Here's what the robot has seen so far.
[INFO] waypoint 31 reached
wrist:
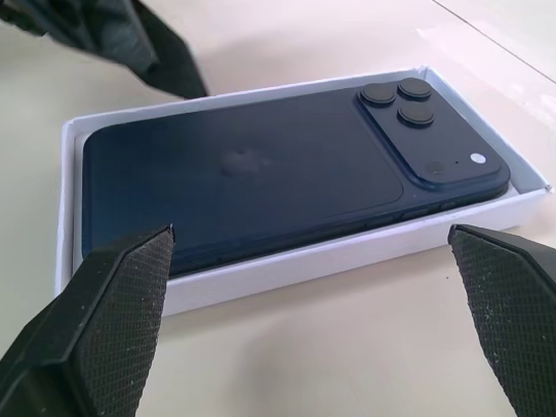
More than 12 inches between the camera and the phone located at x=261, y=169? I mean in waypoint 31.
Nope
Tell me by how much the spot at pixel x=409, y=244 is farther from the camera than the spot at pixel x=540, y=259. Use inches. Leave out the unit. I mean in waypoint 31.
3.3
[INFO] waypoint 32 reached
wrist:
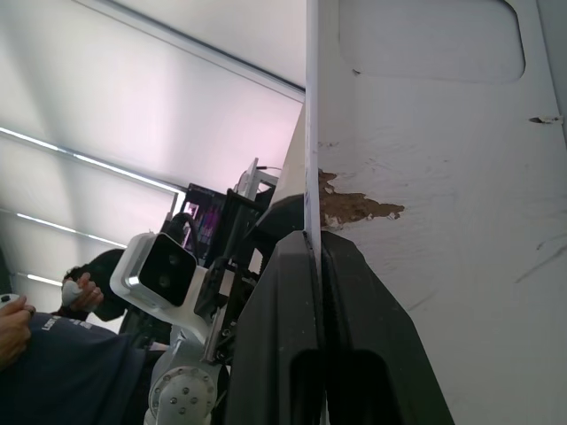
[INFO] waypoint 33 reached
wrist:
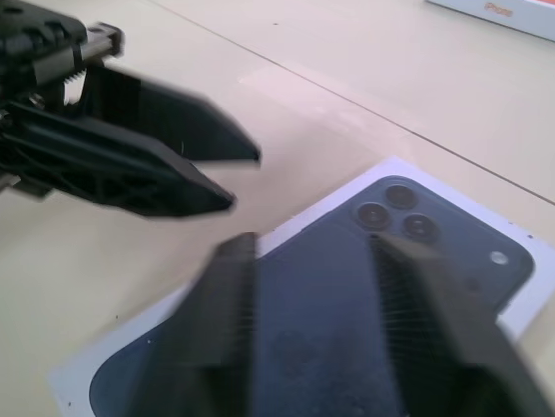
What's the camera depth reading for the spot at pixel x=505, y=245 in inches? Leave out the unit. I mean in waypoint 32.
4.9
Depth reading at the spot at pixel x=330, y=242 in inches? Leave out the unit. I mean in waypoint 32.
3.2
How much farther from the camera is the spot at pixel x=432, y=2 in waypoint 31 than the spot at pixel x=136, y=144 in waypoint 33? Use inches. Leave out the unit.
8.5
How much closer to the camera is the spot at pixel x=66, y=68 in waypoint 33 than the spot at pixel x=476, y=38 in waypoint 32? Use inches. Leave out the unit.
0.9
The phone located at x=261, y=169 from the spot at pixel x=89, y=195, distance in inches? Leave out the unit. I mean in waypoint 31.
2.6
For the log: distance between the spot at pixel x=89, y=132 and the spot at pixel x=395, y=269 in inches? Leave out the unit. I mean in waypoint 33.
4.0
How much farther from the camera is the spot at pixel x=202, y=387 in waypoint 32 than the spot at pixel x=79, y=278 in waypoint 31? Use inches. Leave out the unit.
8.9
